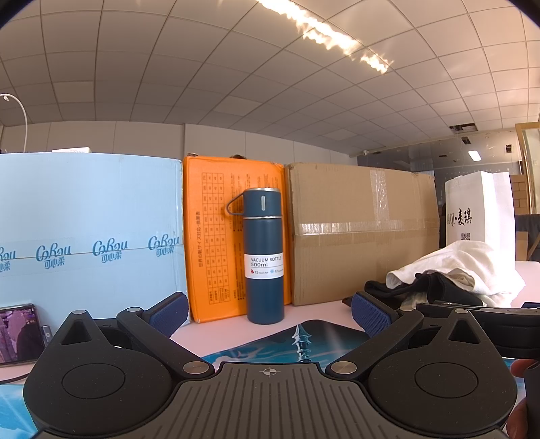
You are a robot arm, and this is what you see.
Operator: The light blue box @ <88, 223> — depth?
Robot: 28.3 centimetres
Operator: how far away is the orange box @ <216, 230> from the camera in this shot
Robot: 43.3 centimetres
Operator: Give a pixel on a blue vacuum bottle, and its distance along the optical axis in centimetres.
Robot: <264, 257>, 40.5 centimetres
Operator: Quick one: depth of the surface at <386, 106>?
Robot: 331.4 centimetres
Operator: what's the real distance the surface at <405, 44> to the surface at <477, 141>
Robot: 369.3 centimetres
